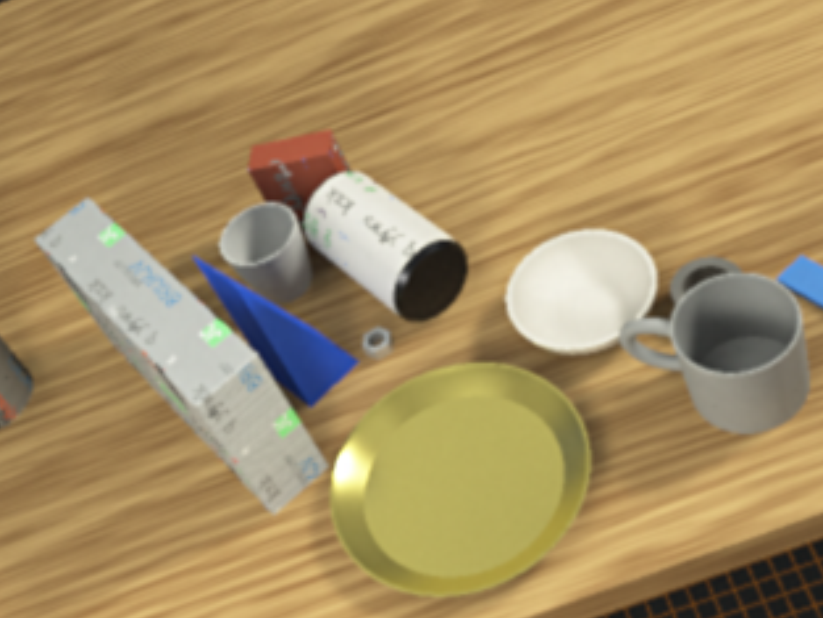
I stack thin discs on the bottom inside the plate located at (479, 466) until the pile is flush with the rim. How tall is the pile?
1.2 cm
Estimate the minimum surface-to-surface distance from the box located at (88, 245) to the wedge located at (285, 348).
1.8 cm
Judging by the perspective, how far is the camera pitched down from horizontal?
47 degrees
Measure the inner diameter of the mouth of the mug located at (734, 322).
7.3 cm
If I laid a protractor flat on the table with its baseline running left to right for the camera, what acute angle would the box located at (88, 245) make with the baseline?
50 degrees
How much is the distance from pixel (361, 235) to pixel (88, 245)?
19.2 cm
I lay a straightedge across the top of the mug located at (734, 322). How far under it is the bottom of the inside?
6.2 cm
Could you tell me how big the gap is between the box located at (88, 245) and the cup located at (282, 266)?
4.9 cm
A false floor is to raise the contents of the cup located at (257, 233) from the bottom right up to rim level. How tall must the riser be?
5.2 cm
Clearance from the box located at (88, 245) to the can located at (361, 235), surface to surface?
10.6 cm
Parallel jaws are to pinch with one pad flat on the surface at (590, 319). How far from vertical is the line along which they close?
0 degrees
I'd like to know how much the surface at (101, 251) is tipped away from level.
0 degrees
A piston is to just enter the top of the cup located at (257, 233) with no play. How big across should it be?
5.8 cm
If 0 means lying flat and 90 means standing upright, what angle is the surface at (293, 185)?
90 degrees
